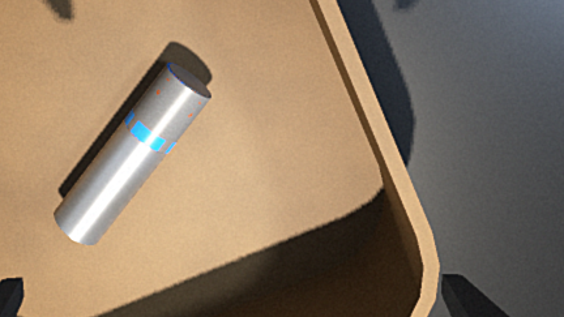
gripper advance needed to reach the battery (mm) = 78
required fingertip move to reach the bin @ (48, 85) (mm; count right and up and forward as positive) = [-62, 19, 96]
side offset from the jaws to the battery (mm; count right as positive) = -32
